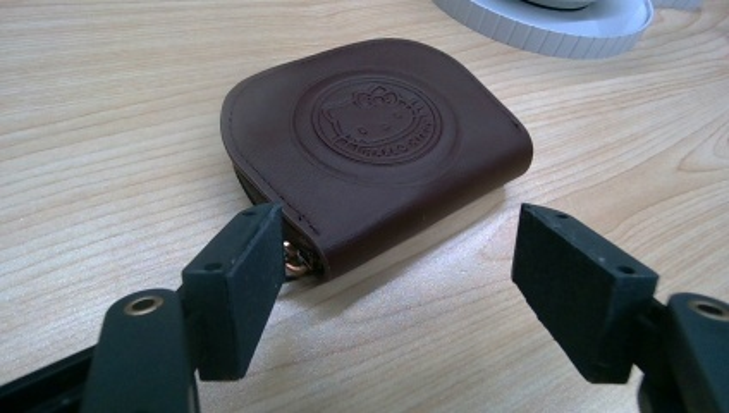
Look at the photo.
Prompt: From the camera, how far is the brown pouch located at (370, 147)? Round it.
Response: 13 cm

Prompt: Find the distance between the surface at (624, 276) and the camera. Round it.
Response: 6 cm

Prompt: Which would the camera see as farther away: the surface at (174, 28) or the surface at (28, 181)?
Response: the surface at (174, 28)

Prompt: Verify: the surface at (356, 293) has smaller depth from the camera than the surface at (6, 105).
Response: yep

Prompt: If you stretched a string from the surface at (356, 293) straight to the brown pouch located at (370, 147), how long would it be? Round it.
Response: 5 cm

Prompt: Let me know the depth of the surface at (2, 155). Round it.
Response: 14 cm

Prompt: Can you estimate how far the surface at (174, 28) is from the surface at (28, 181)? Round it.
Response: 11 cm

